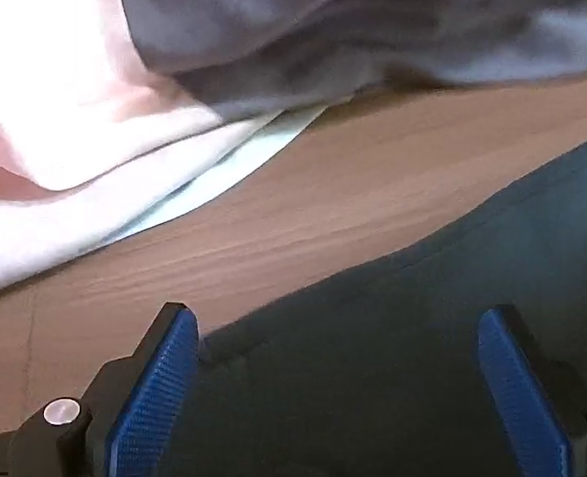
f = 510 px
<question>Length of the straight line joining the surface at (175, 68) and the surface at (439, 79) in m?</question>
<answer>0.182 m or so.</answer>
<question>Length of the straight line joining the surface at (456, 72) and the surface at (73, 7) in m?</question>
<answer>0.258 m or so.</answer>
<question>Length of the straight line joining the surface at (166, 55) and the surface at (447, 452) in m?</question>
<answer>0.258 m or so.</answer>
